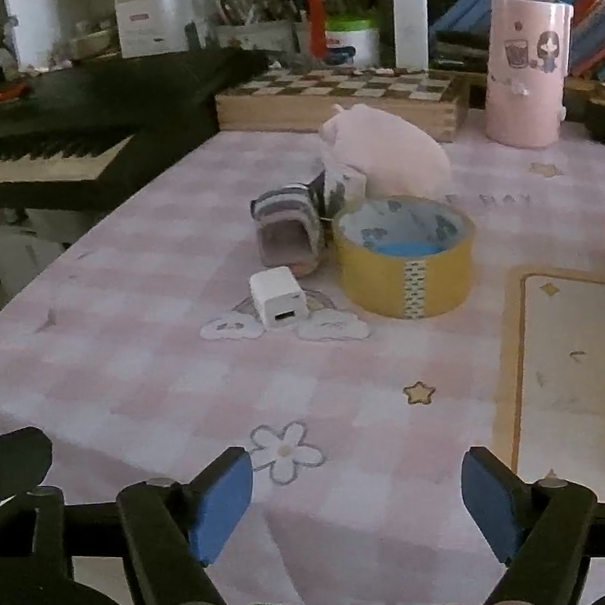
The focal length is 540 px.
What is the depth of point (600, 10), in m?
0.59
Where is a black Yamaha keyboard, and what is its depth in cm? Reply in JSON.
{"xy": [10, 144], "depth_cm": 67.4}
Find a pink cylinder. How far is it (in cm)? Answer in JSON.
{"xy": [527, 67], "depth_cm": 48.9}
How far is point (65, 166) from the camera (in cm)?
56.7
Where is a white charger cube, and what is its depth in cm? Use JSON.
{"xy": [281, 297], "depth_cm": 31.7}
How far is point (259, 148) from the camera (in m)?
0.57
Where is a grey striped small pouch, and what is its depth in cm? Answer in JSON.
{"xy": [289, 231], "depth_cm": 33.3}
